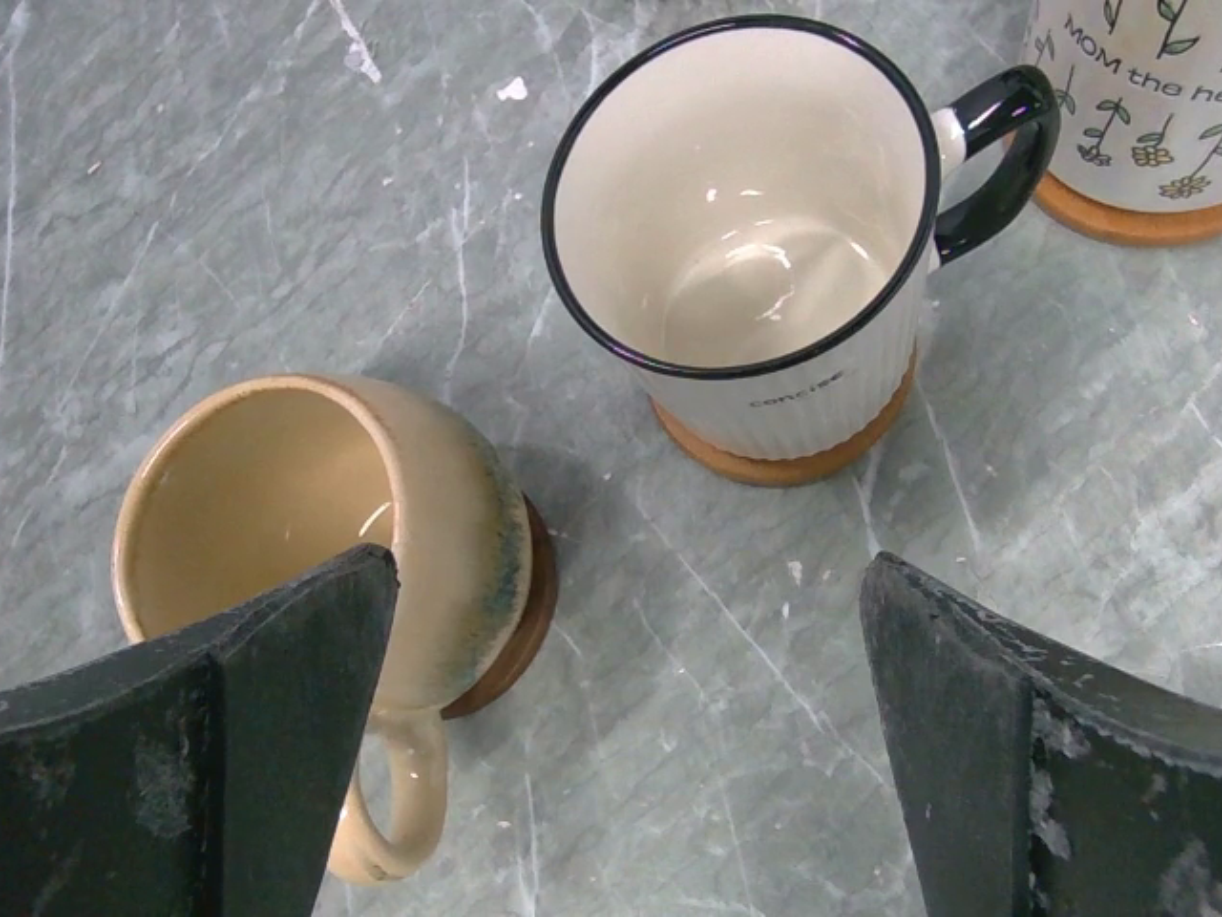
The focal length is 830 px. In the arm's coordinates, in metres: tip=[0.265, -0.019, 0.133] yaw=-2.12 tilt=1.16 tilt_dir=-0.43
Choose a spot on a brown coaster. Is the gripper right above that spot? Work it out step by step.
Brown coaster: at (768, 472)
Where the gripper would land: (738, 613)
Error right in the image ≈ 0.012 m
Error up in the image ≈ 0.044 m
Image right, in the arm's axes = (cos(yaw), sin(yaw)) = (cos(-2.12), sin(-2.12)) = (-0.522, -0.853)
Image up, in the arm's axes = (-sin(yaw), cos(yaw)) = (0.853, -0.522)
Move = error right × image right + error up × image up = 0.012 × (-0.522, -0.853) + 0.044 × (0.853, -0.522) = (0.031, -0.033) m
Goal = tip + move = (0.265, -0.019) + (0.031, -0.033) = (0.296, -0.052) m
Distance to move = √(0.031² + (-0.033)²) = 0.045 m
Lined up (within 0.02 m)? 0.045 ≥ 0.02, so no
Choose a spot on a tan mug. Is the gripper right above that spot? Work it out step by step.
Tan mug: at (306, 467)
Where the gripper would land: (738, 613)
Error right in the image ≈ -0.123 m
Error up in the image ≈ 0.041 m
Image right, in the arm's axes = (cos(yaw), sin(yaw)) = (cos(-2.12), sin(-2.12)) = (-0.522, -0.853)
Image up, in the arm's axes = (-sin(yaw), cos(yaw)) = (0.853, -0.522)
Move = error right × image right + error up × image up = -0.123 × (-0.522, -0.853) + 0.041 × (0.853, -0.522) = (0.099, 0.084) m
Goal = tip + move = (0.265, -0.019) + (0.099, 0.084) = (0.364, 0.065) m
Distance to move = √(0.099² + 0.084²) = 0.130 m
Lined up (within 0.02 m)? 0.130 ≥ 0.02, so no
